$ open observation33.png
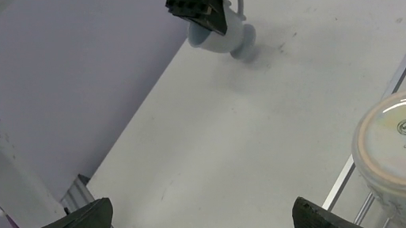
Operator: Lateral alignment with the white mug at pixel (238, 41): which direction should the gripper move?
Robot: right
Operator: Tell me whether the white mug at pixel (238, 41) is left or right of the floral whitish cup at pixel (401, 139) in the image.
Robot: left
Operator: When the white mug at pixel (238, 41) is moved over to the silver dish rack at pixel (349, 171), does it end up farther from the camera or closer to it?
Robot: closer
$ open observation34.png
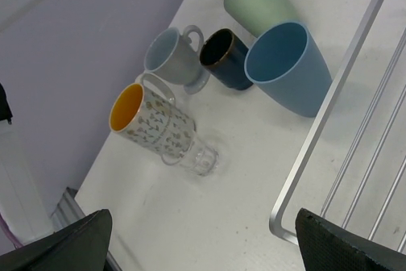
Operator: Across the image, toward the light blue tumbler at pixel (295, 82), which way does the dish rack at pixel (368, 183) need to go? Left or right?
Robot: left
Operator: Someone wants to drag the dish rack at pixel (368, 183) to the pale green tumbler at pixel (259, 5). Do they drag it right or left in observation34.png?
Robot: left
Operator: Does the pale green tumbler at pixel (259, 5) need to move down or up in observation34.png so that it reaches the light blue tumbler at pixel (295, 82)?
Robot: down
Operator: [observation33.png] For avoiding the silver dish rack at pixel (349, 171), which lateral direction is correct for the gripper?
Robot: left
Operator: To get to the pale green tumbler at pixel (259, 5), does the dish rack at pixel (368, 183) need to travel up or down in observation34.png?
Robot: up
